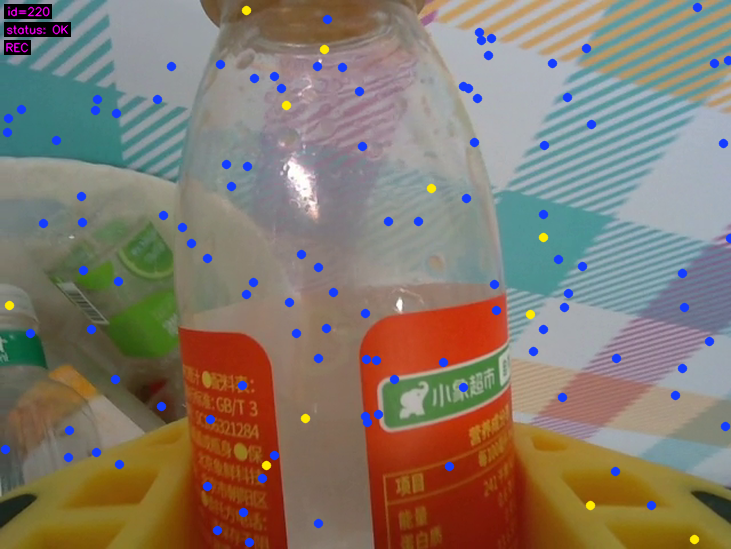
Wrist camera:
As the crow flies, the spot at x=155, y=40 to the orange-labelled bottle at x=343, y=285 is 26 cm.
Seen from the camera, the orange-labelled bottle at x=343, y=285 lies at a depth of 6 cm.
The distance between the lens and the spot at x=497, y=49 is 25 cm.
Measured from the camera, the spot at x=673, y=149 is 29 cm away.
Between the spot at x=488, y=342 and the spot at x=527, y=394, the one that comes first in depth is the spot at x=488, y=342.
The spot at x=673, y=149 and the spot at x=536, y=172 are 9 cm apart.
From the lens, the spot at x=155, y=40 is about 25 cm away.
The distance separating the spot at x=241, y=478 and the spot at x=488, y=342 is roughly 4 cm.
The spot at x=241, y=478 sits 6 cm from the camera.
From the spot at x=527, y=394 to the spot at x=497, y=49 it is 36 cm.
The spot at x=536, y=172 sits 31 cm from the camera.
